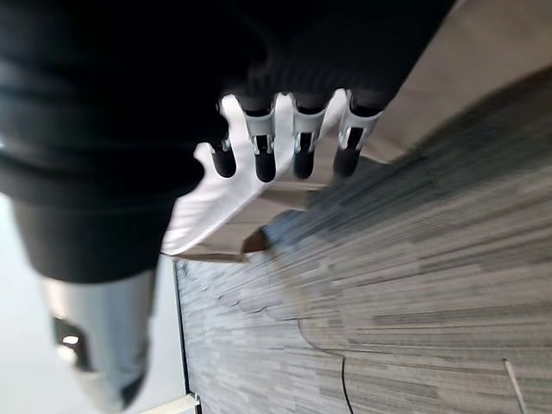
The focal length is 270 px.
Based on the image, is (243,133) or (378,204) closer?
(243,133)

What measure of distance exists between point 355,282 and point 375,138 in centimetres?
56.8

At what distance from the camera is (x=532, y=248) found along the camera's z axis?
0.511m

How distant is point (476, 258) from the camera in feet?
1.936

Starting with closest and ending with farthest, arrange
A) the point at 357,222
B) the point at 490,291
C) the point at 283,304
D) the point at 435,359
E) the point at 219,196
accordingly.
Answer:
the point at 219,196
the point at 490,291
the point at 435,359
the point at 357,222
the point at 283,304

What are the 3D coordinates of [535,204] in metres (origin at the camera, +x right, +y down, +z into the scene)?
(0.511, -0.028, 0.506)

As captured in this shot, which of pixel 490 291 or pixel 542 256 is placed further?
pixel 490 291

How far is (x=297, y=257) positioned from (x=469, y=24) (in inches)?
35.50

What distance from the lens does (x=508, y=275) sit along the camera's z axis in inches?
21.39

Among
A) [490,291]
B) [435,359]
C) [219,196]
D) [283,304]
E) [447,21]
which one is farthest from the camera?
[283,304]

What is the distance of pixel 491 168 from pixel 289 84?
67.7cm

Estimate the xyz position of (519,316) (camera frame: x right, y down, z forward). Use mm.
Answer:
(503, 189, 529)

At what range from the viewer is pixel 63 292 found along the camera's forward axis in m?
0.068

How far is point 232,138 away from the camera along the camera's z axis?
1.181 feet

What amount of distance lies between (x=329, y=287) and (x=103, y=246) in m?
0.966

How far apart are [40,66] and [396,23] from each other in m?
0.073

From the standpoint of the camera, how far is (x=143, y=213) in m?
0.065

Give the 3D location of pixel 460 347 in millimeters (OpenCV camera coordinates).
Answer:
(451, 291, 622)

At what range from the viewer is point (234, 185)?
0.464m

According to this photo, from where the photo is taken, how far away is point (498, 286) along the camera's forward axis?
21.96 inches

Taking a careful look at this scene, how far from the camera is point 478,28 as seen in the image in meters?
0.286

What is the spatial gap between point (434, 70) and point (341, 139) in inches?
12.04

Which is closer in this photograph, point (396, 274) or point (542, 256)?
point (542, 256)
